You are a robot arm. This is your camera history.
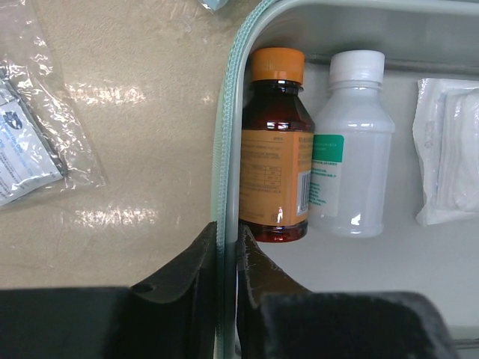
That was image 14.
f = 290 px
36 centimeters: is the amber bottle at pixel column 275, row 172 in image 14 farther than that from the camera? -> No.
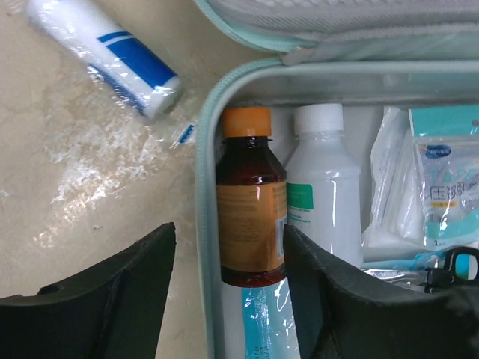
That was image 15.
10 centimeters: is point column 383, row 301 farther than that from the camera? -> No.
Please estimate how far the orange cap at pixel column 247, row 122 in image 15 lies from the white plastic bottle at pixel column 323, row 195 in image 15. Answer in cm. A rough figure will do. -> Roughly 6 centimeters.
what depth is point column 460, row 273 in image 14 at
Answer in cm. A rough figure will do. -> It's roughly 22 centimeters from the lens.
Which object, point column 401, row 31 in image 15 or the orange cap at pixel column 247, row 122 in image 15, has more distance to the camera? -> That's the orange cap at pixel column 247, row 122 in image 15.
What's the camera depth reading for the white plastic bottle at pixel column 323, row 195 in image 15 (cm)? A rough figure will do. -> I'd estimate 16 centimeters.
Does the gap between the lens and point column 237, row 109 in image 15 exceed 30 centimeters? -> No.
